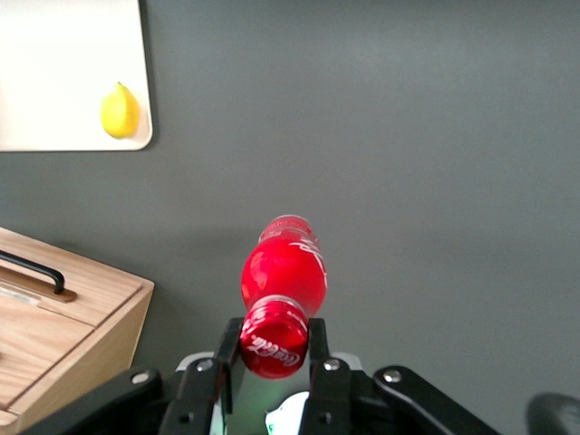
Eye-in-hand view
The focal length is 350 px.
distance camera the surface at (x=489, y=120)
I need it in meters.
0.561 m
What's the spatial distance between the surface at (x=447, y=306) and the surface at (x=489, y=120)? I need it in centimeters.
33.3 cm
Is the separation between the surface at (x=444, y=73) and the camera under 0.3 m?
no
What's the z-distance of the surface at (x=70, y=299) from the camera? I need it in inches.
19.4 in
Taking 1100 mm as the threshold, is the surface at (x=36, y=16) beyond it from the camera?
no
